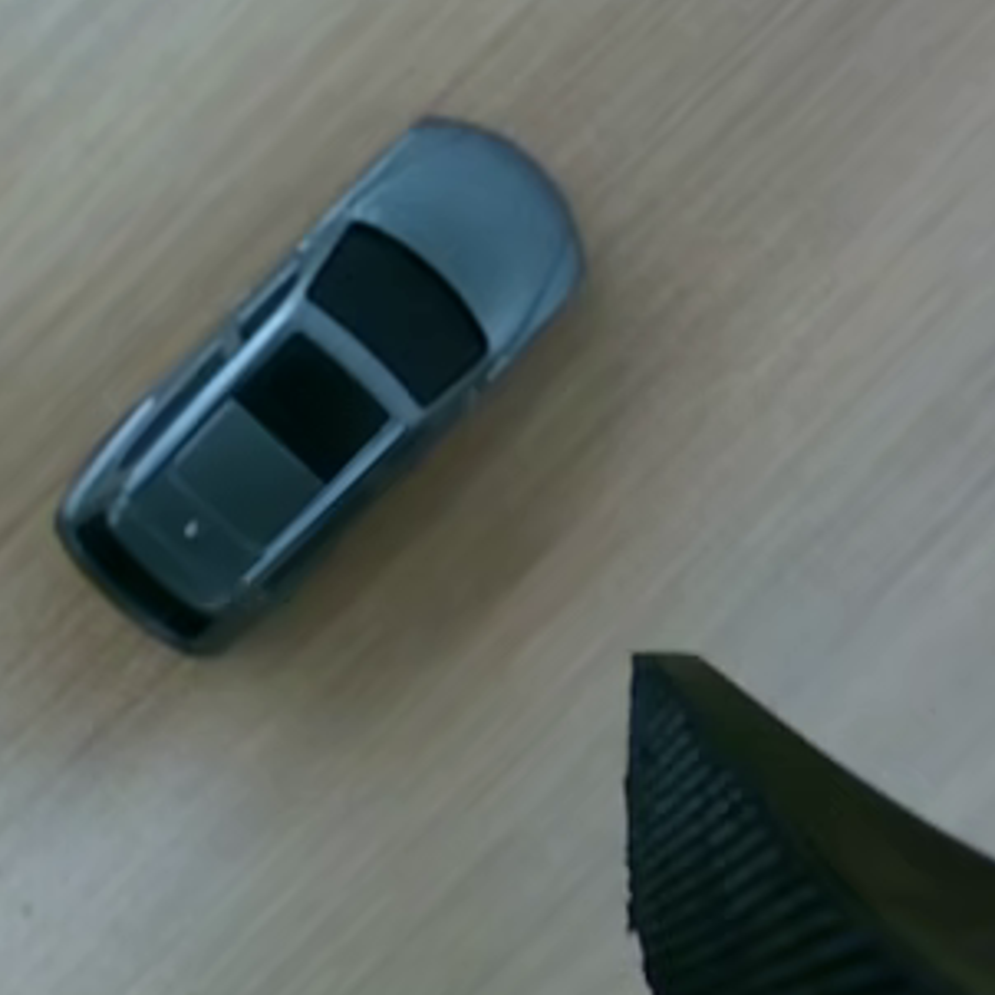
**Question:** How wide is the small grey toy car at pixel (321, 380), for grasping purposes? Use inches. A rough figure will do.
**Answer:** 1 in.

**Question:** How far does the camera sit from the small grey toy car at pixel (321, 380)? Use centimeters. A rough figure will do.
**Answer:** 13 cm.

